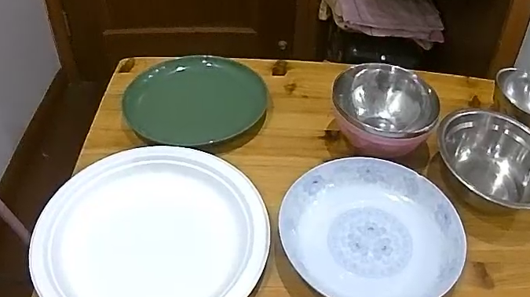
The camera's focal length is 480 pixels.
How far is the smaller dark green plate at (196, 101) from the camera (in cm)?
58.2
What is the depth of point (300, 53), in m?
1.609
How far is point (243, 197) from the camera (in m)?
0.470
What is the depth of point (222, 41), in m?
1.613
